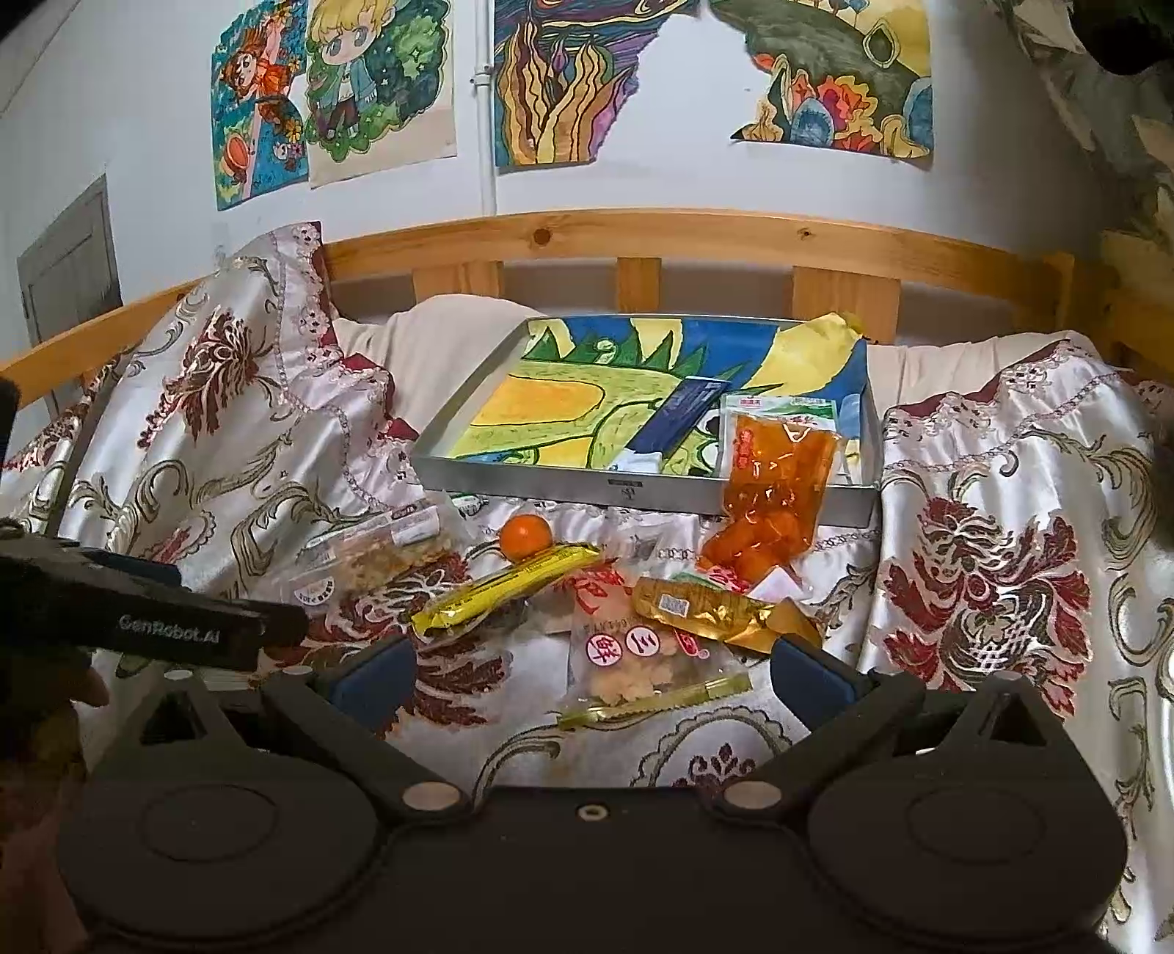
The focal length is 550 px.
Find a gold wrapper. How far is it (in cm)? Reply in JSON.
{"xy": [695, 607], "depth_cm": 25.0}
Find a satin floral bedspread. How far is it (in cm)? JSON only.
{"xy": [1021, 544], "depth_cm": 24.7}
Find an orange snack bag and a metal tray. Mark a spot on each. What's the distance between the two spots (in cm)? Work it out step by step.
Orange snack bag: at (780, 468), depth: about 30.6 cm
Metal tray: at (850, 505), depth: about 31.9 cm
Gap across the image: about 5.7 cm
Depth gap = 31.9 - 30.6 = 1.3 cm
Straight-line distance = sqrt(gap across the image^2 + depth gap^2) = sqrt(5.7^2 + 1.3^2) = 5.8 cm
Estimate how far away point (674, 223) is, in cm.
50.9
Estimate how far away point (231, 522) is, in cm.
32.1
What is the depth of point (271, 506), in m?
0.345
